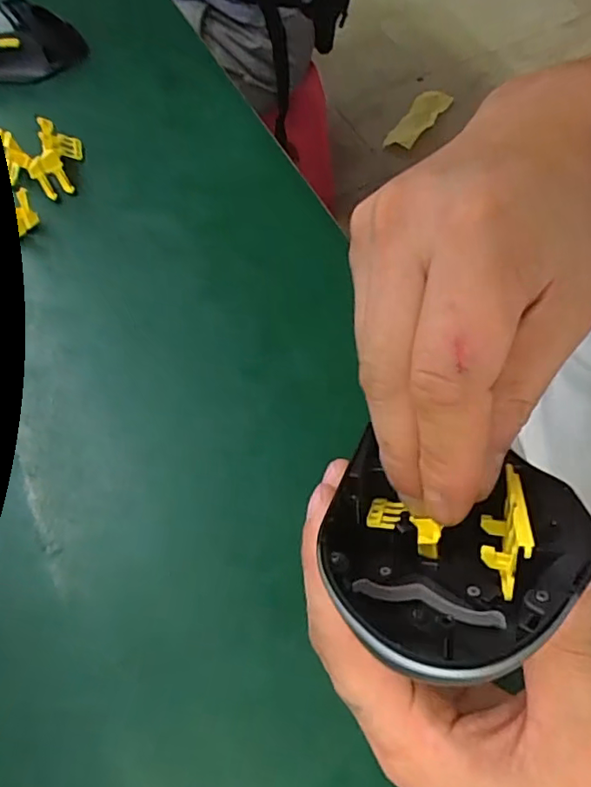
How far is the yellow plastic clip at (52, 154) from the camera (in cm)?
40.8
